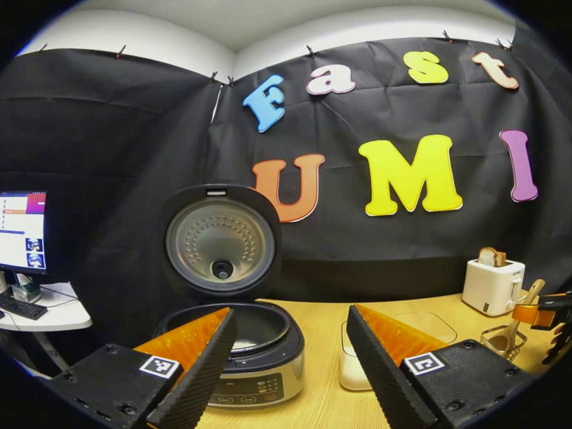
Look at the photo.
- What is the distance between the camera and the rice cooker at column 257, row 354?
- 207 mm
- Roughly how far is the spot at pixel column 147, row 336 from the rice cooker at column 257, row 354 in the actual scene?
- 870 mm
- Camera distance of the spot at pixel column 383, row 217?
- 661 mm
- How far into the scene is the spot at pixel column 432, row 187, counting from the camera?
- 576 mm
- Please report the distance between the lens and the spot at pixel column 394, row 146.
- 643 mm
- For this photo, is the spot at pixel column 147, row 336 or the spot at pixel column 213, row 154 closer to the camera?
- the spot at pixel column 147, row 336
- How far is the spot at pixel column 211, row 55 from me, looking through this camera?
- 1302 mm
